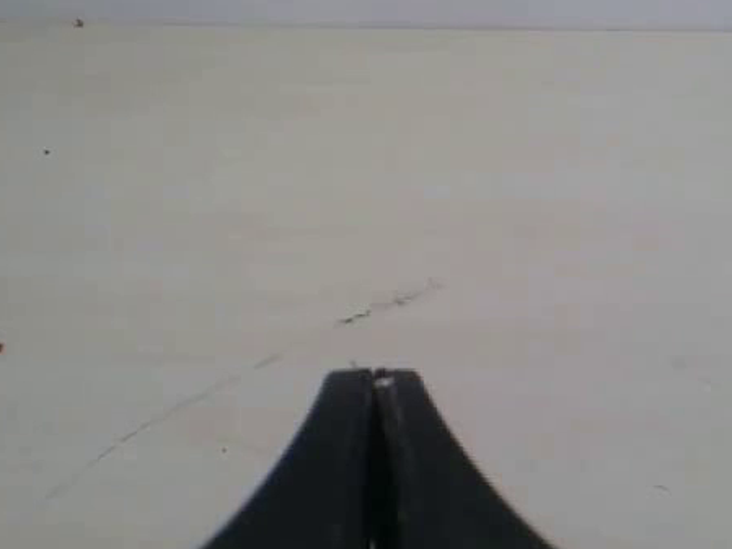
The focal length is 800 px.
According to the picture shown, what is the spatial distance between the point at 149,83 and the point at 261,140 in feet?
0.401

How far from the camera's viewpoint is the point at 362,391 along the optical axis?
0.353ft

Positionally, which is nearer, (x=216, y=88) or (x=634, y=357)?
(x=634, y=357)

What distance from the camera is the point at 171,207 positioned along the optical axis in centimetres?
46.0

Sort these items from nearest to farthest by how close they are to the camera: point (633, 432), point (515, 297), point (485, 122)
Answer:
point (633, 432) → point (515, 297) → point (485, 122)

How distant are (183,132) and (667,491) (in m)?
0.363

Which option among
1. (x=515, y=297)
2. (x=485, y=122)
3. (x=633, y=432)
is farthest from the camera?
(x=485, y=122)

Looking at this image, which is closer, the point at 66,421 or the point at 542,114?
the point at 66,421

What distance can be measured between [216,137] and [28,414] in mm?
236

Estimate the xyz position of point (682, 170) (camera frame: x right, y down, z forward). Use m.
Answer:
(0.196, -0.065, 0.496)

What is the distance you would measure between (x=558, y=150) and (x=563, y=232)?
0.090 meters

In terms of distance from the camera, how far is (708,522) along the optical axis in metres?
0.307

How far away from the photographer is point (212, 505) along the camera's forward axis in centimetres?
31.0

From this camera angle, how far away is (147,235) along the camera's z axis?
1.441 ft

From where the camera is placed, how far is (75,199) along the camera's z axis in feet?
1.530

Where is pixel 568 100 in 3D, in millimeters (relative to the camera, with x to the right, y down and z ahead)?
(145, -125, 569)

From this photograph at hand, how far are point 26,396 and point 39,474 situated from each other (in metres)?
0.044

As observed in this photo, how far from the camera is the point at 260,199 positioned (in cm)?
46.8

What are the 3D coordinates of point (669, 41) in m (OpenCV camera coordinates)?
(0.250, -0.192, 0.652)

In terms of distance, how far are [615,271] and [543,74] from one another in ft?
0.778

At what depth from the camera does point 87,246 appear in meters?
0.431

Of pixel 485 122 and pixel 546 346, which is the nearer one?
pixel 546 346

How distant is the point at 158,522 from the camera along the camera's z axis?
1.002 feet
